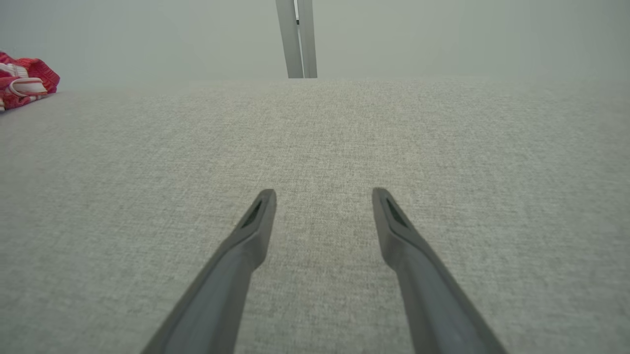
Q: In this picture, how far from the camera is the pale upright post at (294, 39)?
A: 55.1 centimetres.
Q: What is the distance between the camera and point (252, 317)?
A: 9.2 centimetres.
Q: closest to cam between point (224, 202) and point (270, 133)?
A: Point (224, 202).
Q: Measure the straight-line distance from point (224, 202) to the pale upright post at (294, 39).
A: 53.0 centimetres.
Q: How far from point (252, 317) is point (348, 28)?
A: 56.6 centimetres.
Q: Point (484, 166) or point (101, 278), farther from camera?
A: Point (484, 166).
